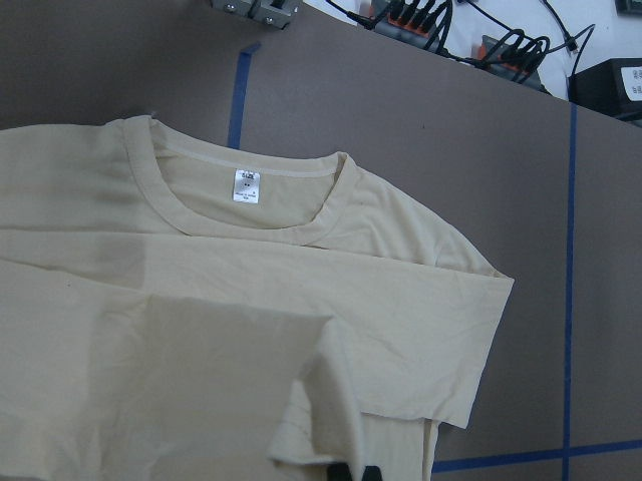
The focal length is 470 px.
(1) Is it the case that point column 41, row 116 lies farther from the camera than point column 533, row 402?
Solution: nope
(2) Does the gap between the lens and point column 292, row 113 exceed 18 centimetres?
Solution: yep
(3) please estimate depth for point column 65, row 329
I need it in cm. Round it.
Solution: 31 centimetres
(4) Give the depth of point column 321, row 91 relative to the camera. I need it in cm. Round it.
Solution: 41 centimetres
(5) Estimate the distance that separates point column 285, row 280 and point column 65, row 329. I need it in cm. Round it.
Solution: 16 centimetres
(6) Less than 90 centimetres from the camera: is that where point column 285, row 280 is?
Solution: yep
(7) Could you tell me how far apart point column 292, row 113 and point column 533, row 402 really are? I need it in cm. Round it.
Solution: 38 centimetres
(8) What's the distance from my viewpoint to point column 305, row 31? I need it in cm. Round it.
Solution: 41 centimetres
